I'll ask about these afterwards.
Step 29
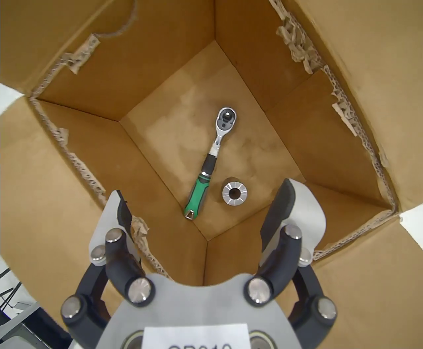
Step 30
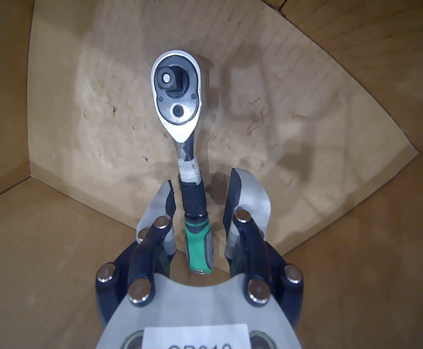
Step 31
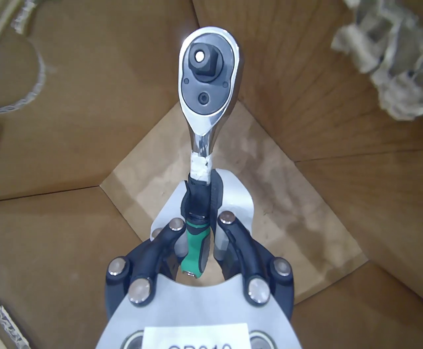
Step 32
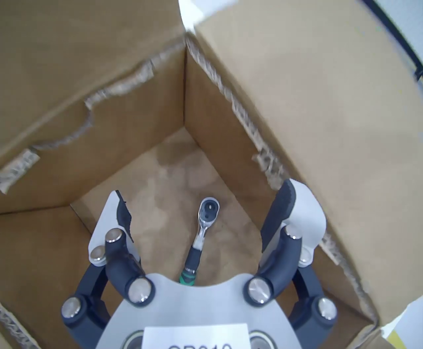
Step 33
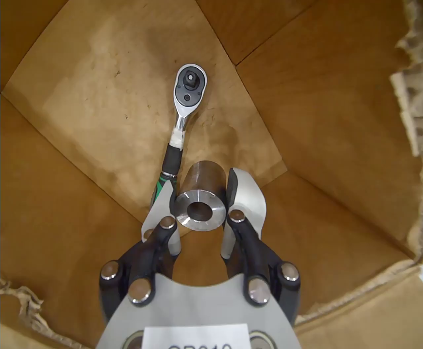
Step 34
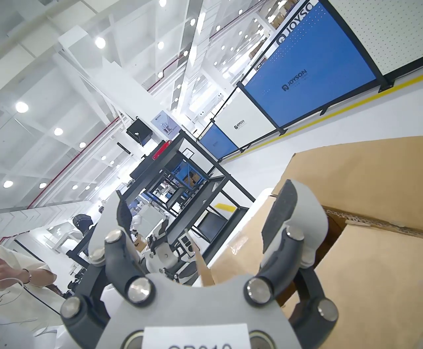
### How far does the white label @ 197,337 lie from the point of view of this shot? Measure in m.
Roughly 0.045 m from the viewpoint.

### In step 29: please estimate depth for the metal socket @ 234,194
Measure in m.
Estimated at 0.273 m.

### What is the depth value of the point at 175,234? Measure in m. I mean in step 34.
Approximately 0.856 m.

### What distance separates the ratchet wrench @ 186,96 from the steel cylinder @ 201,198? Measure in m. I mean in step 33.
0.103 m

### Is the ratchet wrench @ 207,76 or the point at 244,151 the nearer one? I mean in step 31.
Going with the ratchet wrench @ 207,76.

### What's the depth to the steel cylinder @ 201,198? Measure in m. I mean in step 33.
That's 0.104 m.

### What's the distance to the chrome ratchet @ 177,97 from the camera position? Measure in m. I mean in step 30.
Somewhere near 0.091 m.

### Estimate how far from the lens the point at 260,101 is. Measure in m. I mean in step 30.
I'd estimate 0.106 m.

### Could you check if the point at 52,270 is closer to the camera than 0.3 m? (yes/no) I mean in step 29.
Yes.

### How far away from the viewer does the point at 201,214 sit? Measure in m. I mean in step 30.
I'd say 0.117 m.

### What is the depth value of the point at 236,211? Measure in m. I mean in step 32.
That's 0.267 m.

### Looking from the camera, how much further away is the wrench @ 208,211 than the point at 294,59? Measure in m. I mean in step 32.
0.123 m.

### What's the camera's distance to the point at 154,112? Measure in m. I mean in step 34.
Its depth is about 3.331 m.

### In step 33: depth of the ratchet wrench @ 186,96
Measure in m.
The camera is 0.152 m from the ratchet wrench @ 186,96.

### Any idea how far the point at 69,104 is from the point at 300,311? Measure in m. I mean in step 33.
I'd say 0.277 m.

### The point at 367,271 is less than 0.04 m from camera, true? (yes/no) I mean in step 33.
No.

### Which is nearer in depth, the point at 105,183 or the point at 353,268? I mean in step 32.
Going with the point at 353,268.

